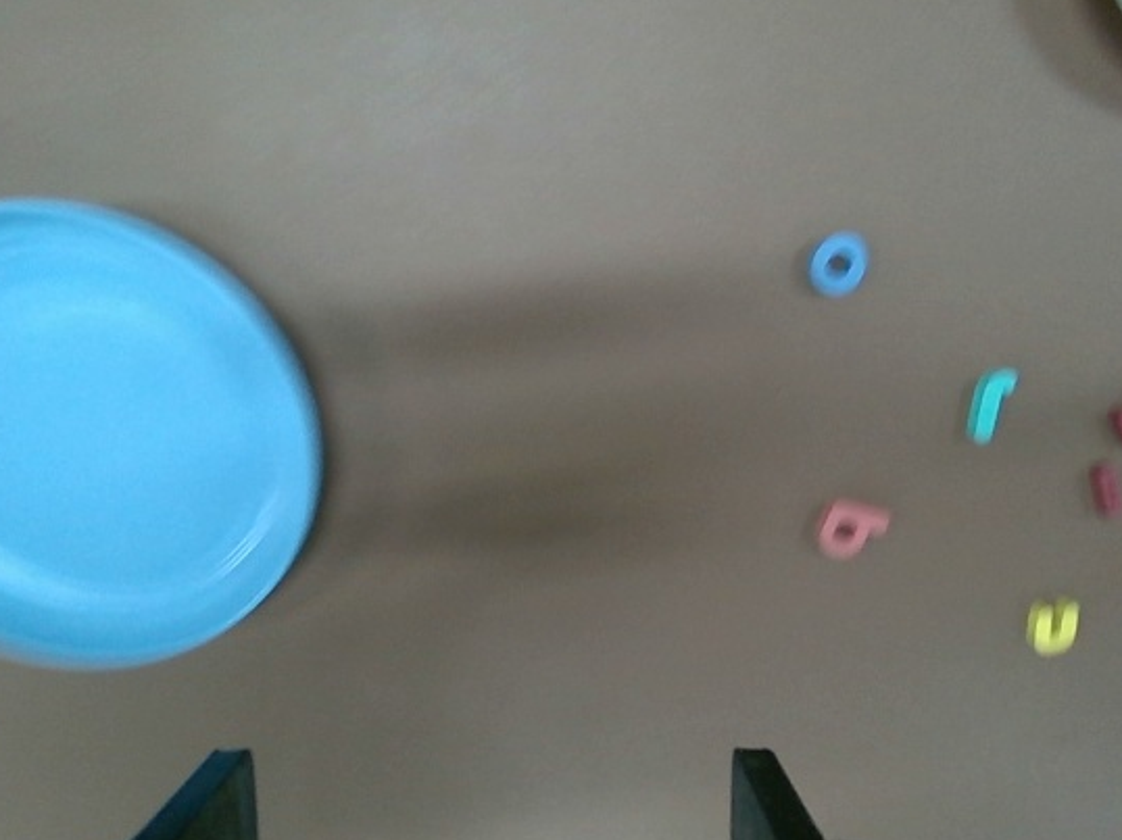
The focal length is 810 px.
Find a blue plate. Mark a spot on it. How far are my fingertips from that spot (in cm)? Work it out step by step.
Where the fingertips would meet: pixel (495, 766), depth ≈ 16.4 cm
Blue plate: pixel (96, 463), depth ≈ 35.4 cm
Forward = object depth − fingertip depth = 35.4 − 16.4 = 19.0 cm
Right of the fingertips ≈ -18.8 cm
Down from the fingertips ≈ -6.1 cm
Straight-line distance = √(forward² + right² + down²) = √(19.0² + (-18.8)² + (-6.1)²) = 27.4 cm
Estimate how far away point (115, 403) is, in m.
0.346
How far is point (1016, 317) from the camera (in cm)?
37.6
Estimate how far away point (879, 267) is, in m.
0.362
